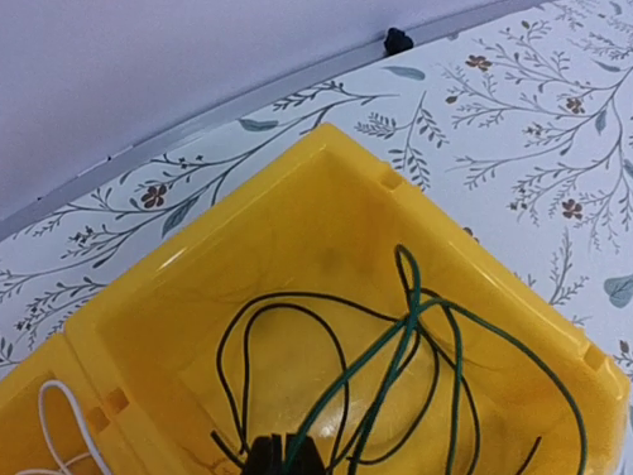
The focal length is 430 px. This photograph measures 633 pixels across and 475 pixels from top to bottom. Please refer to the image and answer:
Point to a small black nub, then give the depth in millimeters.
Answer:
(397, 41), 298 millimeters

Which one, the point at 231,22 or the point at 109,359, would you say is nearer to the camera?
the point at 109,359

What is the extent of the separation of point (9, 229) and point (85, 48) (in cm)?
14.1

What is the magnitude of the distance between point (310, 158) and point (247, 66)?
16.4cm

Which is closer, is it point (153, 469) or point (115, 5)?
point (153, 469)

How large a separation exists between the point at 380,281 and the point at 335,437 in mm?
71

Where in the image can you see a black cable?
(278, 306)

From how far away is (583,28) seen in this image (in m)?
0.299

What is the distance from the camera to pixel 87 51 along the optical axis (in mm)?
204

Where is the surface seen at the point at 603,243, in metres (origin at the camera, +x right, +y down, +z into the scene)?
(0.164, 0.003, 0.209)

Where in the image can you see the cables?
[412, 354]

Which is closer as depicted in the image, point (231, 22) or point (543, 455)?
point (543, 455)

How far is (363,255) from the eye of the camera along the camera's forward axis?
0.614ft

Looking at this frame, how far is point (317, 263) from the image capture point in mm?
208

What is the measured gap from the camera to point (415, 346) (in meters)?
0.188

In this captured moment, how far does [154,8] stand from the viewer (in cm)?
20.7

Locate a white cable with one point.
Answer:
(58, 461)

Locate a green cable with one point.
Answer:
(584,431)

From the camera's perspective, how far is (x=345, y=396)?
0.178 metres

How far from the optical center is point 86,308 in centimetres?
12.4

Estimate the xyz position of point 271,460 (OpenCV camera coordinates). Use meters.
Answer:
(-0.008, 0.045, 0.078)

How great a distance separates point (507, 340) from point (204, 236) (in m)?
0.110
